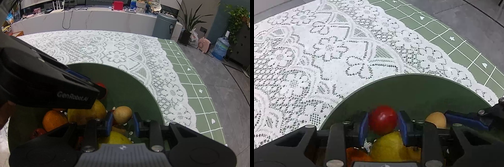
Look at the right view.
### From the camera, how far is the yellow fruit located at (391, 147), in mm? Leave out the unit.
137

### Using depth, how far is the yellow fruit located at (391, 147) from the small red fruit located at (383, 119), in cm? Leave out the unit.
2.6

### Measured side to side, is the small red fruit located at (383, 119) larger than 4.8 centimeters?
No.

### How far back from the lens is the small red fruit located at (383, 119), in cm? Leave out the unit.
14.9

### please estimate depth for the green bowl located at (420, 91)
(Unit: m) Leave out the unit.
0.180

